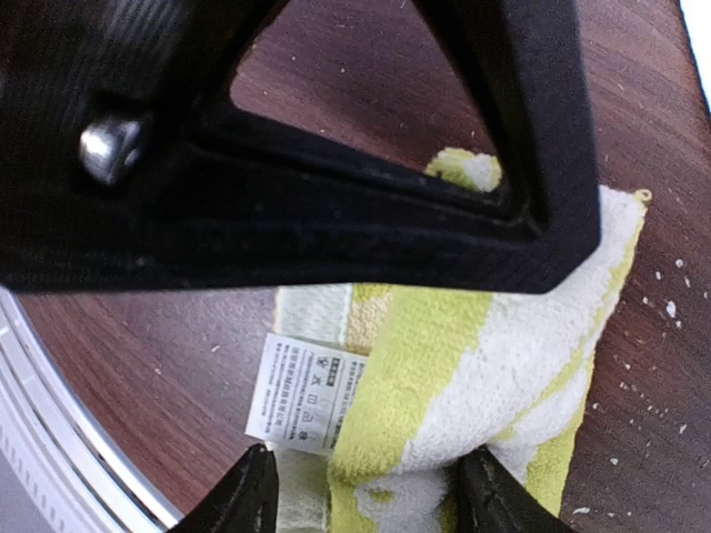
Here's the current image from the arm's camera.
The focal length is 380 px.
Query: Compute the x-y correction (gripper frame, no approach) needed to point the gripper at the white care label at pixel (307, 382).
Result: 0.7 inches to the left, 0.4 inches up
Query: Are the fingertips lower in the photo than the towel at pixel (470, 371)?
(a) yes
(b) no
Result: (a)
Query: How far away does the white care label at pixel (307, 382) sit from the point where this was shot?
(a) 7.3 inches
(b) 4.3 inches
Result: (b)
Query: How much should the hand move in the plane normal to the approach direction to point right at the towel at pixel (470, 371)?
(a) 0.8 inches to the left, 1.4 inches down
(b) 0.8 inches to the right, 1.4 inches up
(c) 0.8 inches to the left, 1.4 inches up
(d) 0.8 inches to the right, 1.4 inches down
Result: (b)
